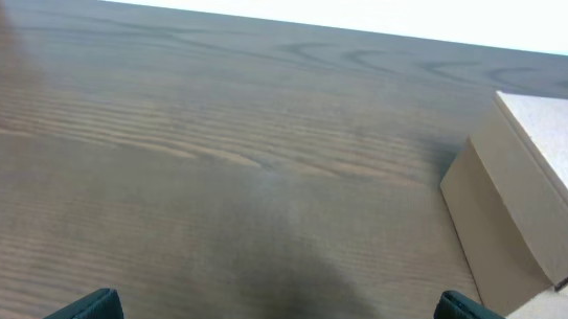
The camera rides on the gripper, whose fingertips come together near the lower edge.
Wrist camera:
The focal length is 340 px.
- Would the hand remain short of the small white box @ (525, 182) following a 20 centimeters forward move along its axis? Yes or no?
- no
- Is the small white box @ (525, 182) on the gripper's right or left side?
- The answer is right.
